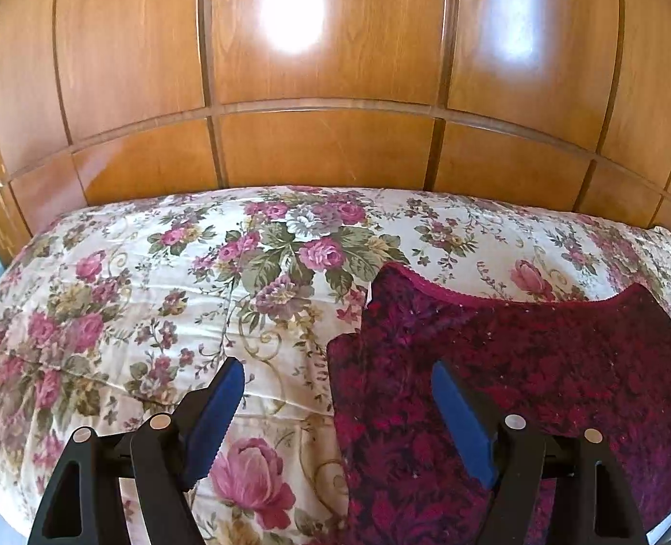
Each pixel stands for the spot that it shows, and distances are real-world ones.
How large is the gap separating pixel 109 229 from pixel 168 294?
253mm

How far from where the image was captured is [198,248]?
1.257 feet

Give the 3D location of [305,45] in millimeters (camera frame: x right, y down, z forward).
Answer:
(-50, -375, 388)

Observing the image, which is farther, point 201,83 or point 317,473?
point 201,83

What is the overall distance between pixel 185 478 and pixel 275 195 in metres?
0.471

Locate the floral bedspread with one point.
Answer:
(145,301)

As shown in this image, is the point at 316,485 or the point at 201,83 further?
the point at 201,83

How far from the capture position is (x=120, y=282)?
333 mm

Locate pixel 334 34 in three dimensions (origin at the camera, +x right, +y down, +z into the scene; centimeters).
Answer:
(-0.3, -38.9, 37.2)

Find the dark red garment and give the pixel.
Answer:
(532, 389)

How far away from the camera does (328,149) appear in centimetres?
51.9

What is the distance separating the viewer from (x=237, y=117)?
0.475m

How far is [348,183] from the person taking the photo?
22.13 inches

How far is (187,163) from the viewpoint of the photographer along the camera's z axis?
0.534 meters

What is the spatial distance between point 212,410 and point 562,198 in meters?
0.756

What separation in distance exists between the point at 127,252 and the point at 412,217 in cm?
43.5

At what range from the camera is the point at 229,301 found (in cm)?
31.8

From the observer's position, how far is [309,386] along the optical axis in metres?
0.247

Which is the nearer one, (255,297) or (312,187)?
(255,297)
